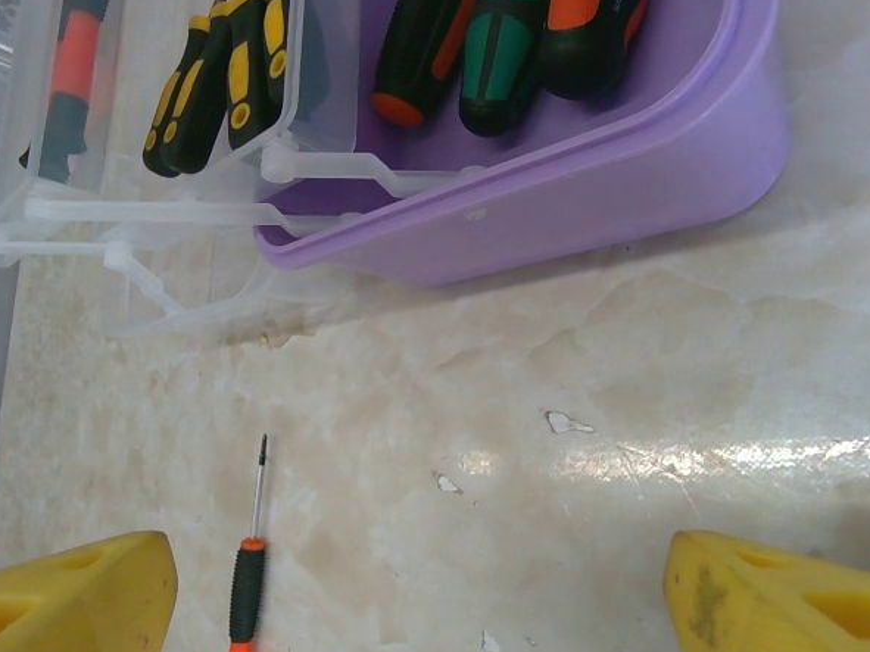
The three-part move needed to put the fingertips on the black-orange screwdriver at (421, 52) is 0 in to the right, 3 in up and 7 in forward.
Projected onto the approach axis, the distance from the fingertips to the black-and-orange screwdriver at (250, 557) comes to 5 in.
In this image, the purple box at (679, 152) sits on the gripper's right.
In the photo, the black-and-orange screwdriver at (250, 557) is found to the left of the gripper.
